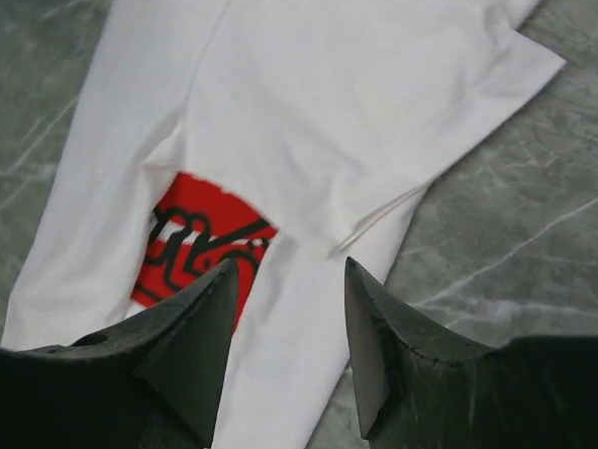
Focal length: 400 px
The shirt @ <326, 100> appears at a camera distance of 0.260 metres.
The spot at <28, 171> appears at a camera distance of 0.363 metres.
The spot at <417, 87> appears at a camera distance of 0.240 metres.
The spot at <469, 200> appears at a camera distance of 0.244 metres.
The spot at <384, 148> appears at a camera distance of 0.253 metres.
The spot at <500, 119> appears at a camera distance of 0.225 metres.
